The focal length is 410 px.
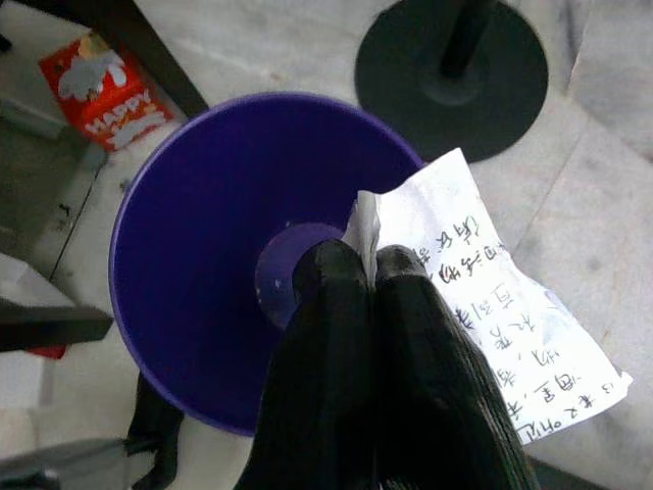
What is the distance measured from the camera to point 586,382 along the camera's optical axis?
0.10 metres

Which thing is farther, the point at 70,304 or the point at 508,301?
the point at 70,304

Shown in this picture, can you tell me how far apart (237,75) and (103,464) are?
21.09 inches

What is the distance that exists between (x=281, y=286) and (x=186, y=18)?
1.489 ft

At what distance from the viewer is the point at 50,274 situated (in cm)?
60.7

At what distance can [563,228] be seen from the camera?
0.58m

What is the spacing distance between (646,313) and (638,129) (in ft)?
0.85

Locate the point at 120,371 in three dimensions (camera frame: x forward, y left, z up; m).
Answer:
(0.594, 0.296, -0.188)

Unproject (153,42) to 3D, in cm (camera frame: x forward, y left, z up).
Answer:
(43.1, 18.1, 20.8)

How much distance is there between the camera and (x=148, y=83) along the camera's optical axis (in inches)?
19.23

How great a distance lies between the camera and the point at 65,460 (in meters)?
0.34

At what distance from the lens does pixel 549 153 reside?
0.59 metres

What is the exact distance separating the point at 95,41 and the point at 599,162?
2.324ft

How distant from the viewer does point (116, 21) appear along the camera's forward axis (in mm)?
382

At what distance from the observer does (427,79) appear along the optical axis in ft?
1.97

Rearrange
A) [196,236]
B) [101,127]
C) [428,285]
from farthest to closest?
[101,127] → [196,236] → [428,285]

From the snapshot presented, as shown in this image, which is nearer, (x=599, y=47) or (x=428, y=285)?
(x=428, y=285)
